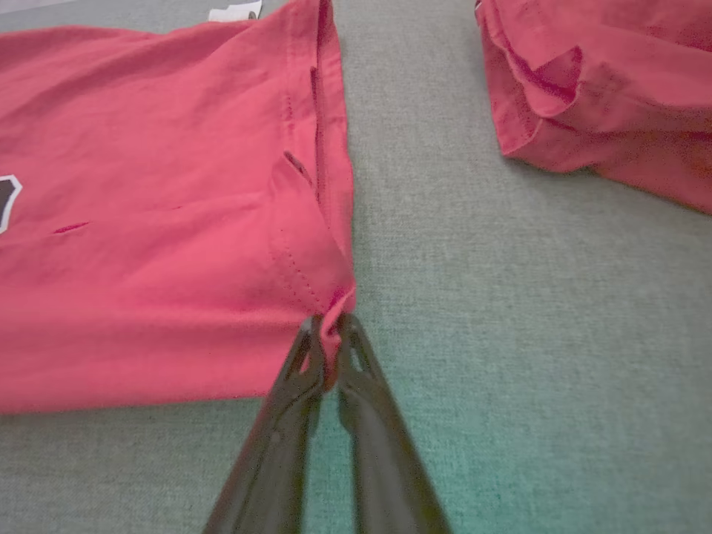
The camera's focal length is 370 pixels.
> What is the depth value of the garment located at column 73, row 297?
It's roughly 12.4 centimetres from the lens.
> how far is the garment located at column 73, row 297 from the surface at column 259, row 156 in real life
9.2 centimetres
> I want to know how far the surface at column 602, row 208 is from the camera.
About 17.0 centimetres from the camera.
